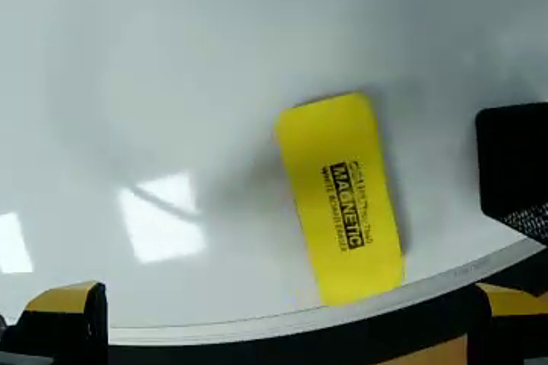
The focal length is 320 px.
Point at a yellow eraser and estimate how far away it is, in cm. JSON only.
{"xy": [329, 137], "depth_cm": 15.6}
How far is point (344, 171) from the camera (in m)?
0.157
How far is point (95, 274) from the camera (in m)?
0.188
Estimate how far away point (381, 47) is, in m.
0.179
